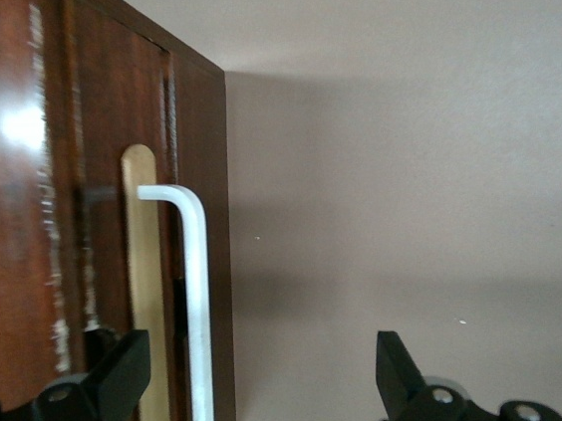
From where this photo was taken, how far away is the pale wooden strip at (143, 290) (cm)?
20.0 cm
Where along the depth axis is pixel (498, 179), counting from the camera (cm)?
30.7 cm
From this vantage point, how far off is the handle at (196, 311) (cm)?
20.0 cm
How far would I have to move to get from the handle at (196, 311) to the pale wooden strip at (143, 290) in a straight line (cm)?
2.9 cm
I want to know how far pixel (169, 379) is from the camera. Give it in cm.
22.9 cm
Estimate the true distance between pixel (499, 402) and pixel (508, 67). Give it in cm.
28.0 cm
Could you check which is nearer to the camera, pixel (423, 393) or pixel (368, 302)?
pixel (423, 393)
